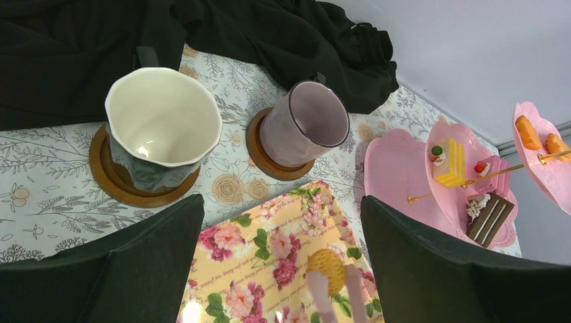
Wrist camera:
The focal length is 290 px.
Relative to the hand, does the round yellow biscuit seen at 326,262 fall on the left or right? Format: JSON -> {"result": "right"}
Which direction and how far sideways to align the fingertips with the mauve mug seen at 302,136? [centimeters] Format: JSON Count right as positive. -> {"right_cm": 1.9}
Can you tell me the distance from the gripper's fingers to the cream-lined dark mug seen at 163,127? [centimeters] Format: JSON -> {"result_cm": 19.9}
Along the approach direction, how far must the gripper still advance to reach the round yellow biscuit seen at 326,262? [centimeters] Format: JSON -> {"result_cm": 6.6}
